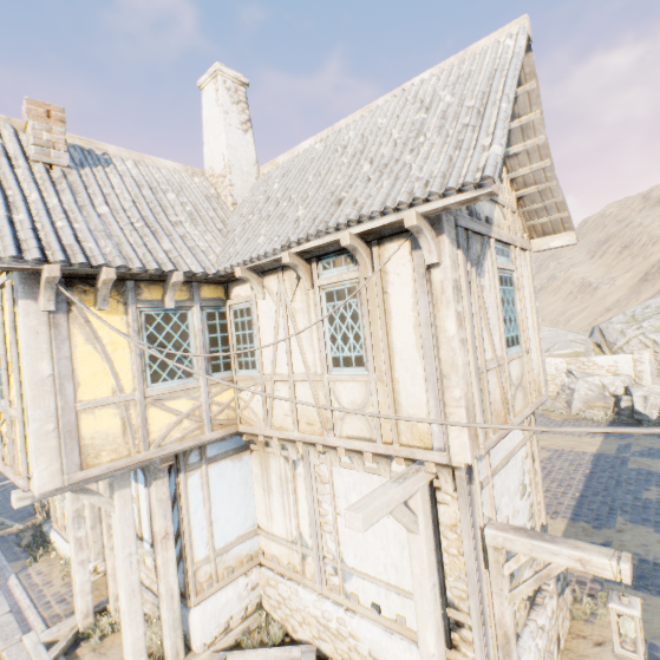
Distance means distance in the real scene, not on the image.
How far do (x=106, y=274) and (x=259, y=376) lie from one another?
284 cm

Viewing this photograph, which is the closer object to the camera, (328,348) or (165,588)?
(328,348)

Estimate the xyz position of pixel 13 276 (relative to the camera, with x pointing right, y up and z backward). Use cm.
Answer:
(-429, 73, -535)

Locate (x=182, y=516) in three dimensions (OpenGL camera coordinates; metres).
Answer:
(-2.68, -3.41, -7.15)

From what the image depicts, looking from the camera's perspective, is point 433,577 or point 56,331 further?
point 56,331

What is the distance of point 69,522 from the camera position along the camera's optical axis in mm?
8275

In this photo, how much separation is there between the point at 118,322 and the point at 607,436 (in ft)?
61.5

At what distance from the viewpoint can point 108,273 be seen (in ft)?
18.1

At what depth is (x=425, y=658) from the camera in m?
5.04

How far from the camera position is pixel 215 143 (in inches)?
363

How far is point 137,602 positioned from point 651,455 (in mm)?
16488

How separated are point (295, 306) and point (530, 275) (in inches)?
177

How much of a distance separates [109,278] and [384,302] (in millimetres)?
3902

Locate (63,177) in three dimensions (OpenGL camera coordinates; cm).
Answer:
(-448, 258, -656)

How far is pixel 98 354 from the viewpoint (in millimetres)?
5808

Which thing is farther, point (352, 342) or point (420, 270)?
point (352, 342)

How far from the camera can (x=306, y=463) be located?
705 centimetres

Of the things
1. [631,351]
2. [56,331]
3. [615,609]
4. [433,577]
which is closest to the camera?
[615,609]

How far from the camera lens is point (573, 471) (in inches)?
506

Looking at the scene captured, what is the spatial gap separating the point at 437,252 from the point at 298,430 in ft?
12.0

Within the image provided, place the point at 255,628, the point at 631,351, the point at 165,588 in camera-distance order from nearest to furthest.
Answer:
1. the point at 165,588
2. the point at 255,628
3. the point at 631,351

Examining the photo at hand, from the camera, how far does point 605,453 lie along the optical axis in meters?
14.0

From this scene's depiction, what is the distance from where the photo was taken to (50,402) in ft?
17.6
